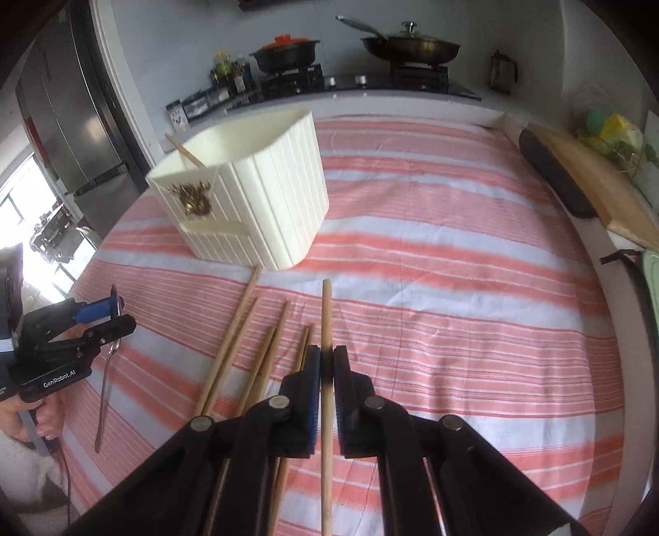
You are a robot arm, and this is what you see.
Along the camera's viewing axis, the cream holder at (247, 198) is 7 in out.
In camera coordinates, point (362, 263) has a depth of 9 in.
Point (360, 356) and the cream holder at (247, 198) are 6 in apart.
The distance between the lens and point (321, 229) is 11 in.
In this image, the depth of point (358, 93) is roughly 19 in.
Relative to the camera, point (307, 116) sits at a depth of 8 in.
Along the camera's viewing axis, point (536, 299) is 7 in out.
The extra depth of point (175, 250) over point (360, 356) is 5 in.
